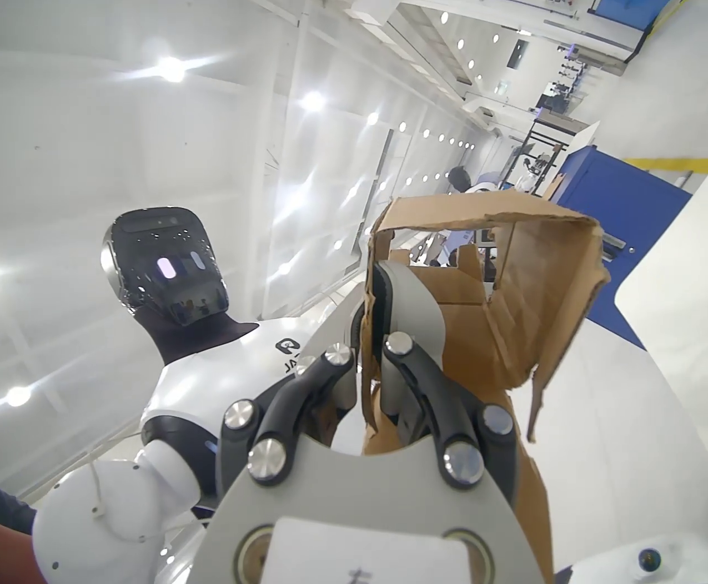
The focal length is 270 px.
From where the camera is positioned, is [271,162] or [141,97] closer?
[141,97]

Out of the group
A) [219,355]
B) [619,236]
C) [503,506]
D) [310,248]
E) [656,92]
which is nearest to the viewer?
[503,506]

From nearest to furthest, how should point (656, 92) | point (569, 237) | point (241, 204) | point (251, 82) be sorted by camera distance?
1. point (569, 237)
2. point (656, 92)
3. point (251, 82)
4. point (241, 204)

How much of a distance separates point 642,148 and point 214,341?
3653 mm

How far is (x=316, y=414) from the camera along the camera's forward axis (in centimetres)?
7.9

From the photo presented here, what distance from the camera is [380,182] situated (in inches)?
232.87

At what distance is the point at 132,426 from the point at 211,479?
196.01 inches

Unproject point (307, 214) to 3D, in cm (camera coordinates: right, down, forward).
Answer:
(-81.1, -151.4, 503.2)

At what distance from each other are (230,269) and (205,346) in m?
4.429

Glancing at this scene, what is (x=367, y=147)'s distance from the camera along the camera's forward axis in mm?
5234

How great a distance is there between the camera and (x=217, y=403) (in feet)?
1.087

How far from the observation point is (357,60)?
4180 mm

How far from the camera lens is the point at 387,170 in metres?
5.910

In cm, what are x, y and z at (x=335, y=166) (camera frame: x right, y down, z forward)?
(-27.8, -241.5, 495.2)

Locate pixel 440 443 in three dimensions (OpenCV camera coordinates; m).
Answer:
(0.021, 0.036, 0.064)

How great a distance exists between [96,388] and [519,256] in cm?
493.4

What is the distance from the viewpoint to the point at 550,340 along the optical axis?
0.368 ft

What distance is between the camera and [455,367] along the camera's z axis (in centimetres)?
16.2

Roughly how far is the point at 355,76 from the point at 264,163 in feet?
7.433

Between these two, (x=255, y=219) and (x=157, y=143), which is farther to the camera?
(x=255, y=219)

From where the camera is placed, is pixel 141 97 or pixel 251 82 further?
pixel 251 82

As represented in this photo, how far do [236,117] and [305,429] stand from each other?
4.441 m

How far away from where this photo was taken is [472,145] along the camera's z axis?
6.496 m
